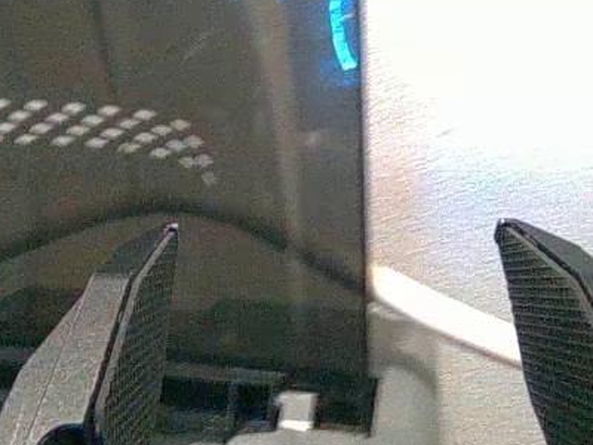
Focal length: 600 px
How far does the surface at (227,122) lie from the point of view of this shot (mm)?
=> The camera is 269 mm from the surface at (227,122).
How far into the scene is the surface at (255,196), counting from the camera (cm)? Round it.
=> That's 28 cm.
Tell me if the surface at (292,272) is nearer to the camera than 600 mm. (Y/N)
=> Y
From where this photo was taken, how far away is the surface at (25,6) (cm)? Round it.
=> 28 cm.
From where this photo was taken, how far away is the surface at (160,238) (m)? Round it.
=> Roughly 0.10 m from the viewpoint.
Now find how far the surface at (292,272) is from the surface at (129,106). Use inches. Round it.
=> approx 4 in
